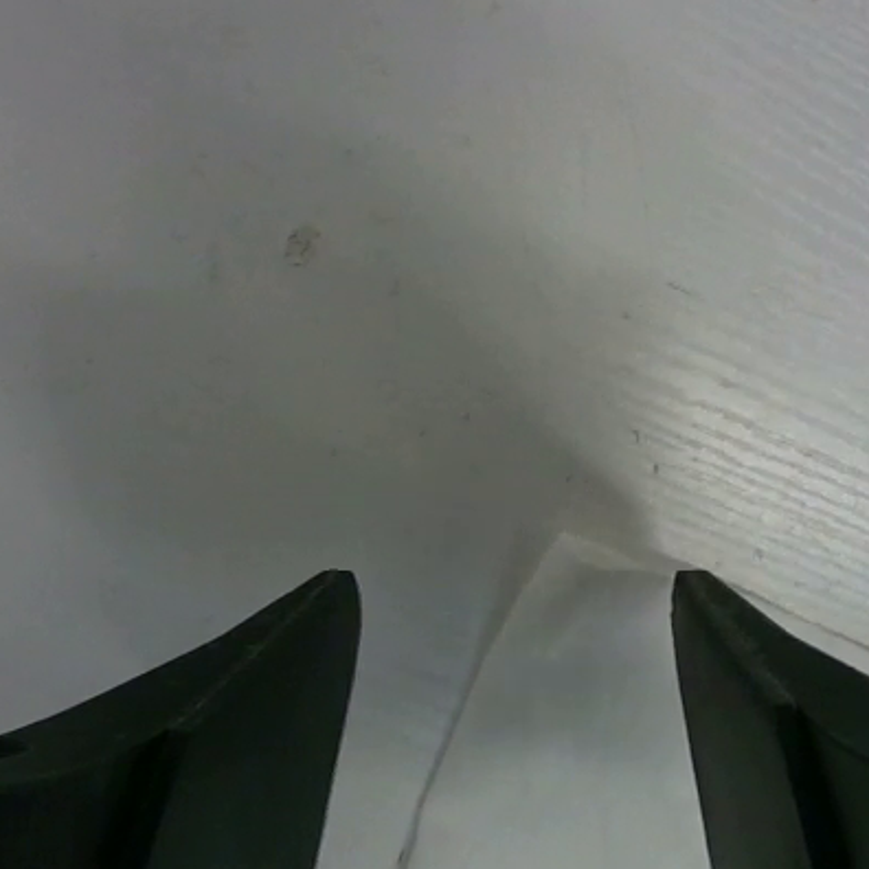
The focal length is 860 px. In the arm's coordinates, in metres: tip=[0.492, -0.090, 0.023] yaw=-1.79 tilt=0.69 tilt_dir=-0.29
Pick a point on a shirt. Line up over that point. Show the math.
Shirt: at (562, 832)
Spot straight below the gripper: (510, 562)
Gap right in the picture ≈ 0.011 m
Gap up in the picture ≈ -0.061 m
Picture right, in the arm's axes = (cos(yaw), sin(yaw)) = (cos(-1.79), sin(-1.79)) = (-0.217, -0.976)
Picture up, in the arm's axes = (-sin(yaw), cos(yaw)) = (0.976, -0.217)
Move = gap right × picture right + gap up × picture up = 0.011 × (-0.217, -0.976) + (-0.061) × (0.976, -0.217) = (-0.062, 0.003) m
Target = tip + move = (0.492, -0.090) + (-0.062, 0.003) = (0.430, -0.087) m
Distance to move = √((-0.062)² + 0.003²) = 0.062 m
Lined up already (within 0.02 m)? 0.062 ≥ 0.02, so no
